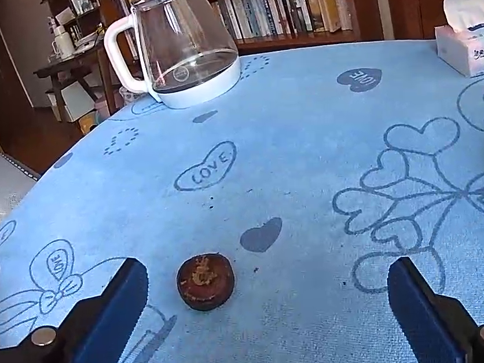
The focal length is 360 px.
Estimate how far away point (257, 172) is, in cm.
34.7
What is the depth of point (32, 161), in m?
2.744
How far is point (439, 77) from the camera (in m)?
0.402
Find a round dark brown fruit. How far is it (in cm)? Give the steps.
Position in the image: (205, 276)
Edge pixels: (178, 291), (233, 272)
Span in the image = √((233 − 178)² + (291 − 272)²) = 58 px
Real span ≈ 3.9 cm
Depth = focal length × real span / span in the image = 360 × 3.9 / 58 = 24.2 cm
